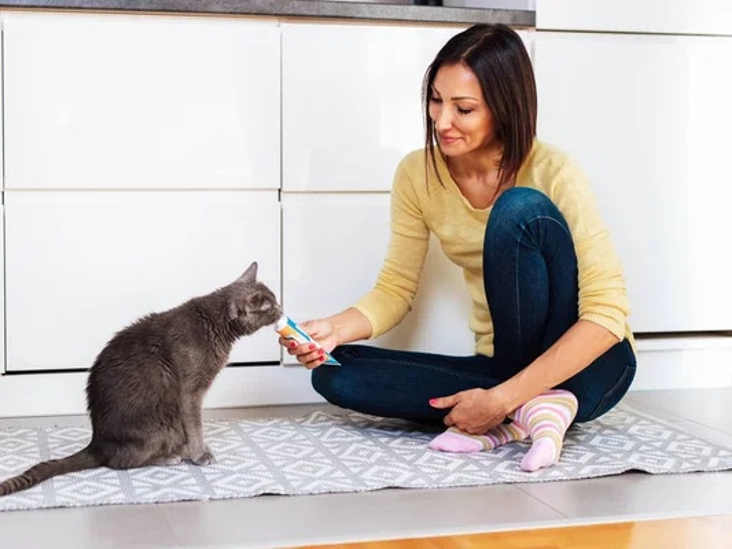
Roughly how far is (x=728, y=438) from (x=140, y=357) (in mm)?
1223

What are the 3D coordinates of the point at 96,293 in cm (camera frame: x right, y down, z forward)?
(-61, 4, 249)

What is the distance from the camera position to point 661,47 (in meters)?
2.75

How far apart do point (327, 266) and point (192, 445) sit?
0.74m

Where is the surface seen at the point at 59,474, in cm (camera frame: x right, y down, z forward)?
(-52, 34, 187)

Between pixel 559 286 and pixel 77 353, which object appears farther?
pixel 77 353

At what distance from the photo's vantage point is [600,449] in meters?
2.14

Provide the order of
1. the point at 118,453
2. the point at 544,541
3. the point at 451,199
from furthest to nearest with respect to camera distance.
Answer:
the point at 451,199 → the point at 118,453 → the point at 544,541

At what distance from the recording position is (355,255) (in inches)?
103

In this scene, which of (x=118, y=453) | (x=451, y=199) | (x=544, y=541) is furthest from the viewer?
(x=451, y=199)

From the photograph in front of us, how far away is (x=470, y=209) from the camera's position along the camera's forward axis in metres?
2.24

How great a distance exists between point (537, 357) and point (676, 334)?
0.91 metres

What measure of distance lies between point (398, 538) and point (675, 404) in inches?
51.3

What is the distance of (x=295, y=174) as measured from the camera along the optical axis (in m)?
2.56

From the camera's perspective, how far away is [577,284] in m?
2.10

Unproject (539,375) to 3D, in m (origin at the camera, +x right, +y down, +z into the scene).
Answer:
(0.32, 0.19, 2.03)

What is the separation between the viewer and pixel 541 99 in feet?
8.84

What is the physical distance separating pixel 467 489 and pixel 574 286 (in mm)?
475

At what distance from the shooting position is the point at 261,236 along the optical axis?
2.56m

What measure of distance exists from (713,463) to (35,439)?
1313 millimetres

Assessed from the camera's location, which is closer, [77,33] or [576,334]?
[576,334]

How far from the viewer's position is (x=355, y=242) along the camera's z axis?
8.58ft
